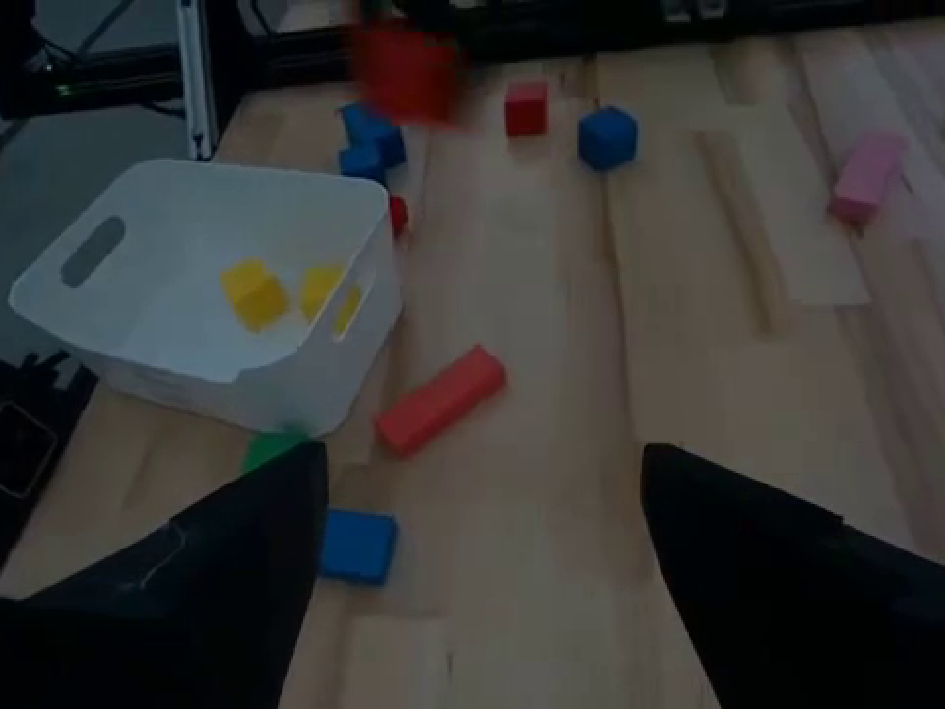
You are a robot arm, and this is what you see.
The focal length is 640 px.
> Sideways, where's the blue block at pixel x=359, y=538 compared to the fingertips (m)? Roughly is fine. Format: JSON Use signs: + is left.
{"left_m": 0.04}
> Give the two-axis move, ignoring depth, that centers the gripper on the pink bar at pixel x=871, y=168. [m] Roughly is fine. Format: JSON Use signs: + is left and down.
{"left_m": -0.27, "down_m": -0.03}
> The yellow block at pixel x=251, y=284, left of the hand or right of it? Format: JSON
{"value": "left"}
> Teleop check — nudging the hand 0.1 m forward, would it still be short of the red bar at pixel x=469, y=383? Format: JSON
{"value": true}
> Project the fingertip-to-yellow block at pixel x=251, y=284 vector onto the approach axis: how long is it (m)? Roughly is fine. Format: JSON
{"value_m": 0.30}
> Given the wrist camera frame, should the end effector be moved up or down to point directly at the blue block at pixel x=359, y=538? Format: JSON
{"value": "down"}
